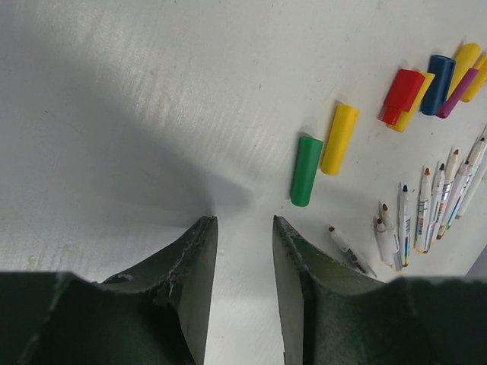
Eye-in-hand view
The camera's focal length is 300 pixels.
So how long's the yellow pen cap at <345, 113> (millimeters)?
41 mm
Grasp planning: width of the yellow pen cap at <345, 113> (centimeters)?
1.2 cm
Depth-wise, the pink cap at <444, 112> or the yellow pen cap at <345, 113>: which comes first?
The yellow pen cap
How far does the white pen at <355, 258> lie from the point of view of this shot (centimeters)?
25.1 cm
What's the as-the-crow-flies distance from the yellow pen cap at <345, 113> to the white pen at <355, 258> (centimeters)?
13.9 cm
